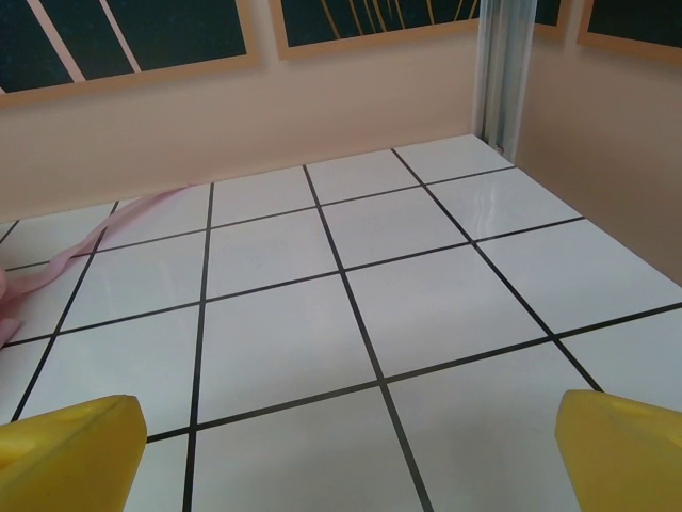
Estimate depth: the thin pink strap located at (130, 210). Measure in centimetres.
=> 42
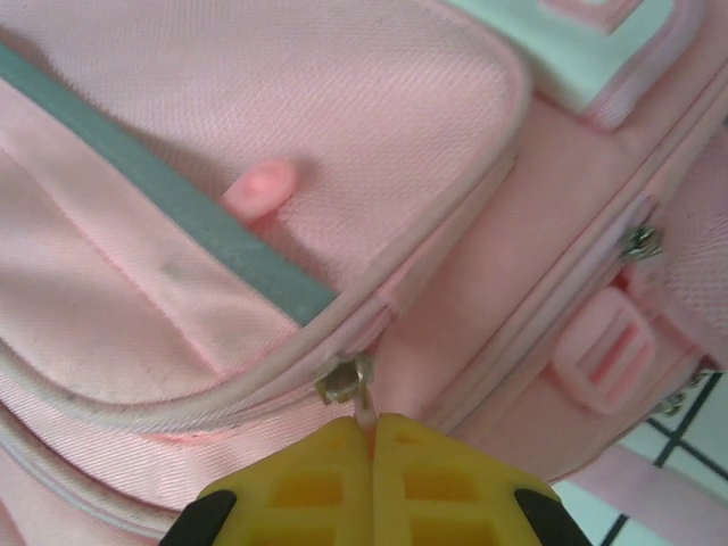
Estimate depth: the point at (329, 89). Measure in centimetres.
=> 13
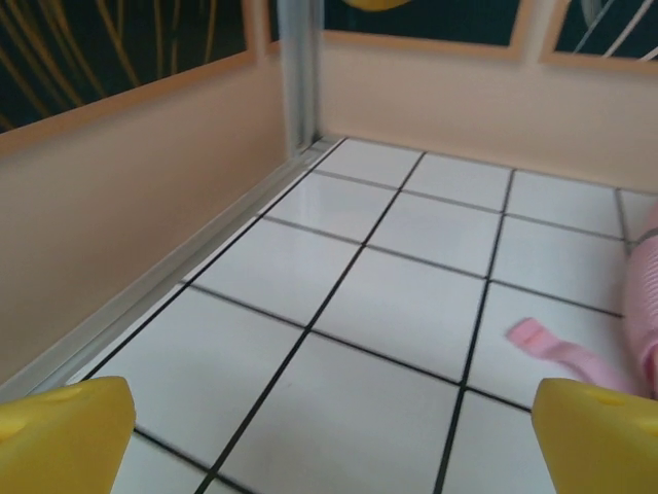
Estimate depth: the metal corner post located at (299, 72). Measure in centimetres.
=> 50
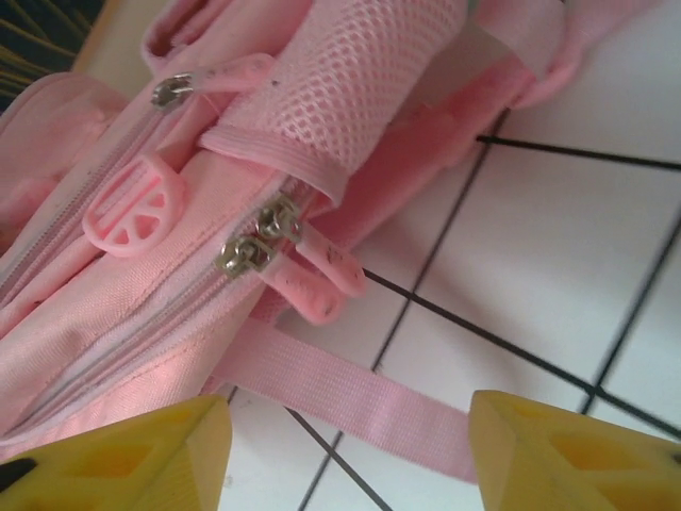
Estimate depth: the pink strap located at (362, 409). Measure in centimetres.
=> 16
